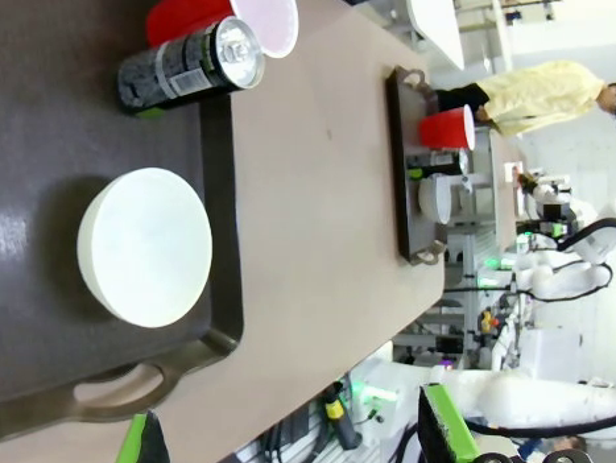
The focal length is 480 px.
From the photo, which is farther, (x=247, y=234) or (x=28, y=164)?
(x=247, y=234)

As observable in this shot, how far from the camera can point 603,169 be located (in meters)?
3.91

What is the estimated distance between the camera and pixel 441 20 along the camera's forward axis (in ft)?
4.75

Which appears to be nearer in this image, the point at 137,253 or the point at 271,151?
the point at 137,253

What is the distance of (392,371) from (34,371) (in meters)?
0.95

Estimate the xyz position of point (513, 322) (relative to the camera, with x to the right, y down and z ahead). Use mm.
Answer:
(1413, 613, 3034)

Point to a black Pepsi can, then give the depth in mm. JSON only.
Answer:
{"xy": [190, 63], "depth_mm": 307}

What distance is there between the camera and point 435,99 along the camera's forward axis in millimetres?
1124

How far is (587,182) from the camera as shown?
399.7 cm

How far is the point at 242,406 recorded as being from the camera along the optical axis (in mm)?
520

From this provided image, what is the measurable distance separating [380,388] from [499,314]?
2.17 m

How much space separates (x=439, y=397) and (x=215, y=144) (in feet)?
1.22

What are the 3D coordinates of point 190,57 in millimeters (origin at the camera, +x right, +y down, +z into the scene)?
(-79, -120, 307)

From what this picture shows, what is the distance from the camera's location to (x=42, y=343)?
0.30m

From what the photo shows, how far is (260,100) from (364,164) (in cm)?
31.6

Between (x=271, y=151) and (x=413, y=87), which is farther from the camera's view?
(x=413, y=87)

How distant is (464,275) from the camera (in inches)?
111.41

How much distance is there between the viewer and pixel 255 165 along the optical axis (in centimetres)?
55.5

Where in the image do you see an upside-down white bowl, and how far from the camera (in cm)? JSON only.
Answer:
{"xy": [145, 247], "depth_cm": 33.1}

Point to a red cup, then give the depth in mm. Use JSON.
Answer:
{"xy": [223, 3], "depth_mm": 350}
